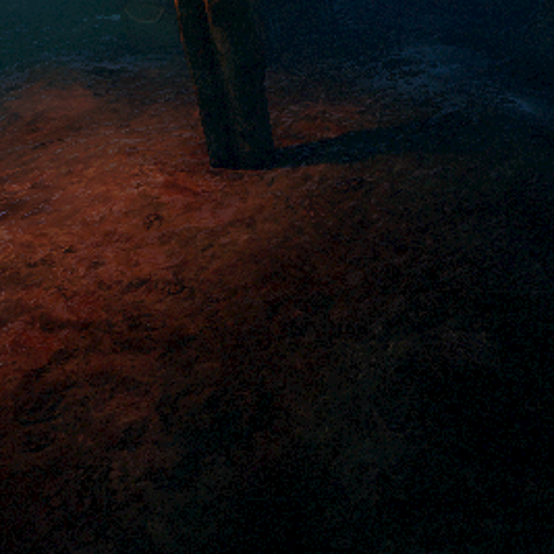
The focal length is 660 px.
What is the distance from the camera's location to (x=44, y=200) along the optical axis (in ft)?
18.0

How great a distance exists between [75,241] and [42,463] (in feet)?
6.24

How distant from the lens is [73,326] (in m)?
4.05

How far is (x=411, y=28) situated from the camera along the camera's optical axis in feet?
29.6

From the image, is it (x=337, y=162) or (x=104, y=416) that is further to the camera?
(x=337, y=162)

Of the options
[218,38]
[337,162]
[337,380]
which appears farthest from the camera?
[337,162]

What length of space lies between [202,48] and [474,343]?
125 inches

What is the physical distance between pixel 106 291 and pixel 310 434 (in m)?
1.79

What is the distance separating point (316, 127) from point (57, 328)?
3140 millimetres

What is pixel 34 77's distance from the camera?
8.14 metres

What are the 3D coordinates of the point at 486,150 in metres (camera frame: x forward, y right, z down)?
(5.26, 1.75, -1.05)

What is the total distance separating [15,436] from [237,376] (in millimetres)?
1052

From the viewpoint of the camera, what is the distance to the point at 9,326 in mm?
4130

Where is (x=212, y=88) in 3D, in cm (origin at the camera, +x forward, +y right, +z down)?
(529, -48, -149)

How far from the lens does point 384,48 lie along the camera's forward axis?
807 cm

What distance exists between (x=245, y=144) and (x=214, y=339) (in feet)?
7.27

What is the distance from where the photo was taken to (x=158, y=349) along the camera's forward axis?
12.4ft

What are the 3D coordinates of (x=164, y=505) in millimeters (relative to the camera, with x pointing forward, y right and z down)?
(2936, -439, 939)

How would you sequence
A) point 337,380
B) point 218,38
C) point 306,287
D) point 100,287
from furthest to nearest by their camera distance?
point 218,38 → point 100,287 → point 306,287 → point 337,380

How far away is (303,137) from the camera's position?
6.04 meters

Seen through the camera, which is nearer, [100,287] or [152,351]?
[152,351]

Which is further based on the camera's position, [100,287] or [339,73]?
[339,73]

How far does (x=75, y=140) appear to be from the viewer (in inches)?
256
